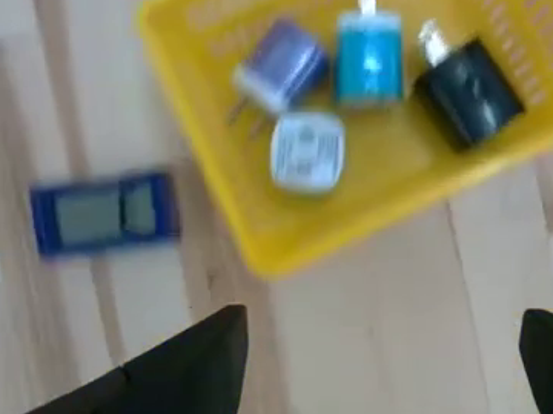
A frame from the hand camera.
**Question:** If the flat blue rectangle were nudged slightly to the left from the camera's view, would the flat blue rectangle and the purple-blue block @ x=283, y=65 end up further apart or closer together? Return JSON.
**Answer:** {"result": "further apart"}

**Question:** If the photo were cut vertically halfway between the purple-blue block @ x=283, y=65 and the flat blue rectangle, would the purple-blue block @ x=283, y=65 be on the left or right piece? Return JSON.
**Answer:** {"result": "right"}

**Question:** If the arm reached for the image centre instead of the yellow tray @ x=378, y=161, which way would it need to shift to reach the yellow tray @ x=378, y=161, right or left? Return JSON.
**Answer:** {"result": "right"}

